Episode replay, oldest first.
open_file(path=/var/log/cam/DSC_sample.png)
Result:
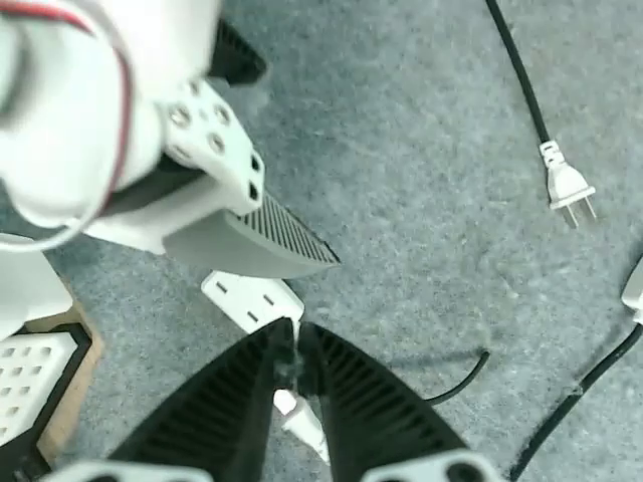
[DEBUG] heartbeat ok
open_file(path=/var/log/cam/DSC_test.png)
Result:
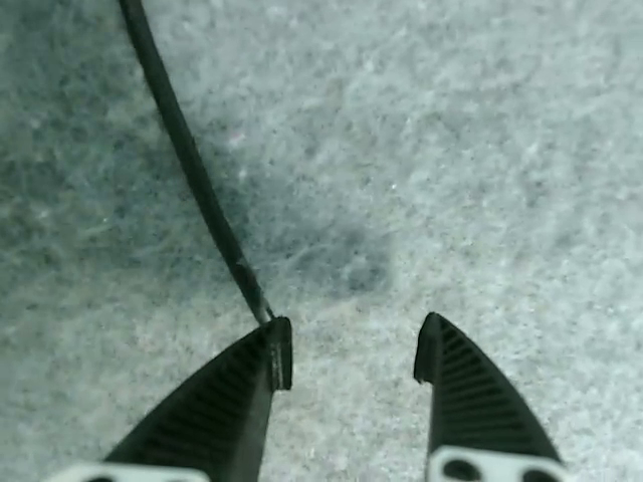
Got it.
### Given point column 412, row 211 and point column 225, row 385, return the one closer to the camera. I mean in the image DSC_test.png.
Point column 225, row 385 is closer.

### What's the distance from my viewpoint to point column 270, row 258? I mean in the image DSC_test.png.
135 mm from the camera.

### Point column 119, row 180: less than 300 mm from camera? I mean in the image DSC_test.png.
Yes

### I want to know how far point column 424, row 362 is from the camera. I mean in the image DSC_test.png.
I'd estimate 112 mm.

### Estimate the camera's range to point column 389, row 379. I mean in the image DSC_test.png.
It's about 145 mm away.

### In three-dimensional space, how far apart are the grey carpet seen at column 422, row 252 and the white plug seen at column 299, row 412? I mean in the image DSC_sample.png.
Estimated: 110 mm.

